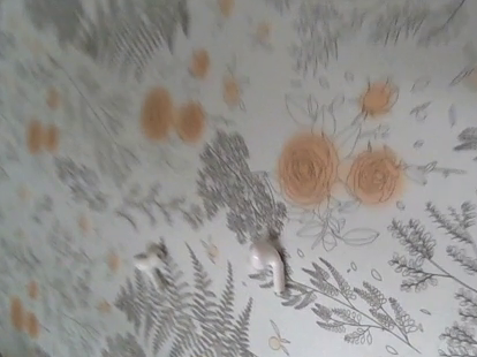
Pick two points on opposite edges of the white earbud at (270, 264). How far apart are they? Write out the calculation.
Physical span ≈ 2.8 cm
Endpoints: (252, 245), (285, 280)
Apparent span = √((285 − 252)² + (280 − 245)²) = 48 px
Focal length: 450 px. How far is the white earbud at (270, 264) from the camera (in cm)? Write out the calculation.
Distance = focal length × physical span ÷ apparent span = 450 × 2.8 ÷ 48 = 26.2 cm
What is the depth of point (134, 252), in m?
0.357
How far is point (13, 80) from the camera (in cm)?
50.5
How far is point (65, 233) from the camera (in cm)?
43.0
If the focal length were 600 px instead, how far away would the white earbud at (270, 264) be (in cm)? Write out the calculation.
Distance = focal length × physical span ÷ apparent span = 600 × 2.8 ÷ 48 = 35.0 cm
